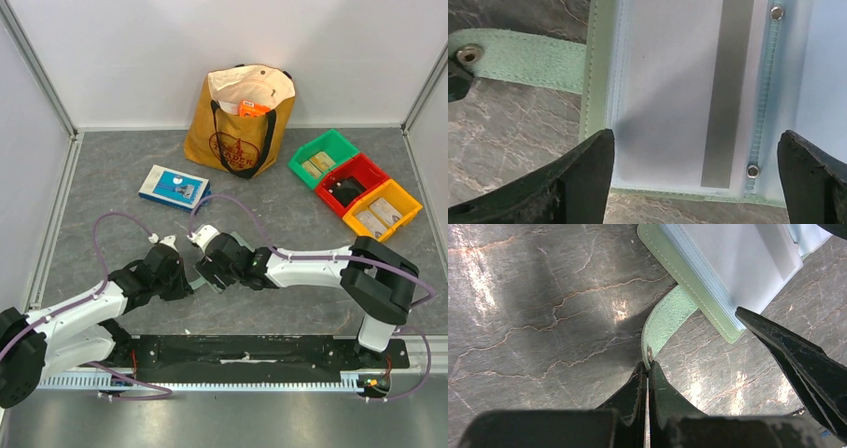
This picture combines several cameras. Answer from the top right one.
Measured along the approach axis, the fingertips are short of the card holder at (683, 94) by two centimetres.
